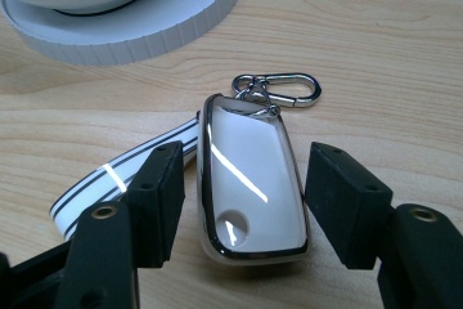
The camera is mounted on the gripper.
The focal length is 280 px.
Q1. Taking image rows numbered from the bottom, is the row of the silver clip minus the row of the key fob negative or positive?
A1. positive

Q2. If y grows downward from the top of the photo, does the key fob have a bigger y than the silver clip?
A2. yes

